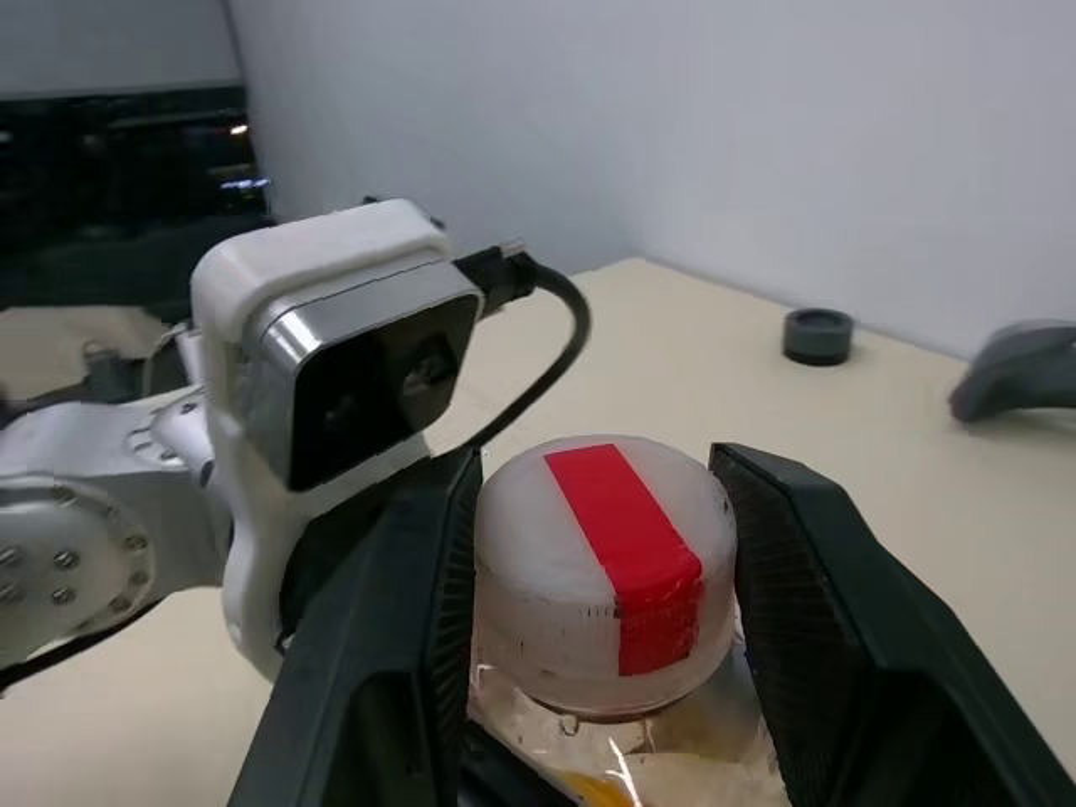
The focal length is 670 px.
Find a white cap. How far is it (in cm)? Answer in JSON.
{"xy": [606, 547], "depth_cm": 8.4}
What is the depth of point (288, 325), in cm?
10.6
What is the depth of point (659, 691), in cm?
8.7
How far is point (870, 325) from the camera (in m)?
0.620
